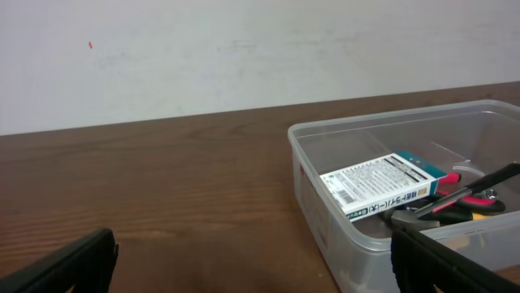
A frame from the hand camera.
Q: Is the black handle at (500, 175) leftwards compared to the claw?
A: no
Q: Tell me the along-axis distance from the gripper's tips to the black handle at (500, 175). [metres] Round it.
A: Approx. 0.19 metres.
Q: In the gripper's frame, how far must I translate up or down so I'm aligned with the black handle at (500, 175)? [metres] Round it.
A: Down 0.09 metres.
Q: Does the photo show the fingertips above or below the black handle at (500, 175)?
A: Below.
